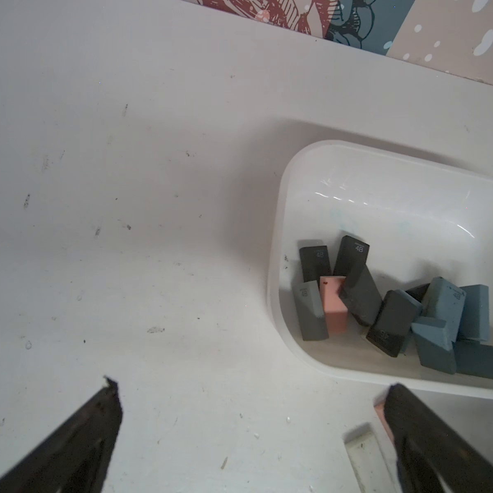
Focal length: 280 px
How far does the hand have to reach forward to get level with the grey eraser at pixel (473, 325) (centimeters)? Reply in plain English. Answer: The grey eraser at pixel (473, 325) lies ahead of the gripper tips, along the gripper axis, by 11.7 cm.
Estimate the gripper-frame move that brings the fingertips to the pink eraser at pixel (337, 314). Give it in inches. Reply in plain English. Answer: Measured from the fingertips in the end effector's frame, the pink eraser at pixel (337, 314) lies 2.9 in to the right, 2.7 in down and 4.7 in forward.
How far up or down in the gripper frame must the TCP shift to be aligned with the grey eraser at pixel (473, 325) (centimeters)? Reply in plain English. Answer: In gripper coordinates, the vertical correction needed to align with the grey eraser at pixel (473, 325) is 7.9 cm down.
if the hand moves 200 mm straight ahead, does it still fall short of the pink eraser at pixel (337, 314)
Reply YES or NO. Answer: NO
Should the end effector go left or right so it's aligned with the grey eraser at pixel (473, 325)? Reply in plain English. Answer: In this image, the grey eraser at pixel (473, 325) sits on the gripper's right.
